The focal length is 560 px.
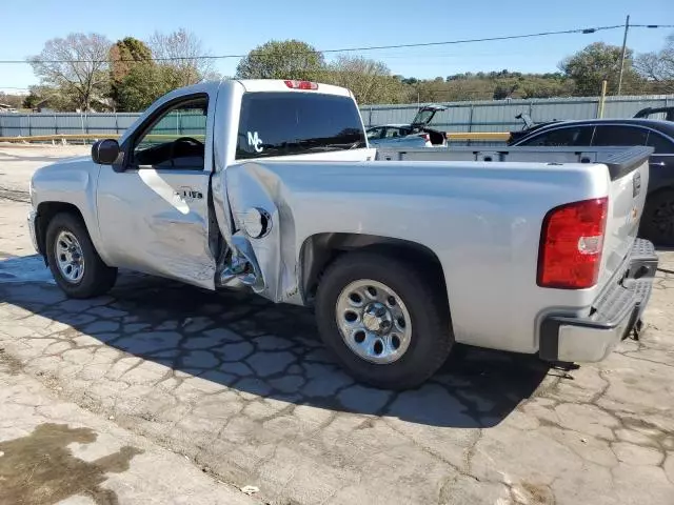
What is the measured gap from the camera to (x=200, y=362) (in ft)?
13.2

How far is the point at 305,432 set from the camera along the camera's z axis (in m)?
3.11

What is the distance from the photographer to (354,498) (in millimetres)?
2561

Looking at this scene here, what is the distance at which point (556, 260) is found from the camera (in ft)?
9.04

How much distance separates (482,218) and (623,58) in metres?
52.6

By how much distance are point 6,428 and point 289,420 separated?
1.58m

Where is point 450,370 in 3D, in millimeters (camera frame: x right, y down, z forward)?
(771, 807, 3842)

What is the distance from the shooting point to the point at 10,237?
8.52 meters

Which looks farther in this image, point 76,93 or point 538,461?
point 76,93

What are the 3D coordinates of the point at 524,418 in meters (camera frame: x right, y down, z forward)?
(1.08, 0.95, 3.23)

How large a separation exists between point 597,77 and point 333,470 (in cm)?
5718

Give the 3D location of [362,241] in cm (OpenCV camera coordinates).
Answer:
(16, -7, 344)

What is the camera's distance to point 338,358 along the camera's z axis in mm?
3703

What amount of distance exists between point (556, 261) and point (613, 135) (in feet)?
18.0

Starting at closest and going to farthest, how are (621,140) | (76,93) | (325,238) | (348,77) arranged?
(325,238), (621,140), (348,77), (76,93)

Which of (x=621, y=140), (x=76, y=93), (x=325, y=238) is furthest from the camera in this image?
(x=76, y=93)

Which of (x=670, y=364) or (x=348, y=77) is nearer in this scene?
(x=670, y=364)

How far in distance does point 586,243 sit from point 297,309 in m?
2.92

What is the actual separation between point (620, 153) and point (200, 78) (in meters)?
46.8

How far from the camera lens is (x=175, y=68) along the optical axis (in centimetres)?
4756

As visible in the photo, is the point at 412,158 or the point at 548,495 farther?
the point at 412,158

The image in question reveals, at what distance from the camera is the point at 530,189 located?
2.76 meters

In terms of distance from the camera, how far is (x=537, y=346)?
2949 millimetres
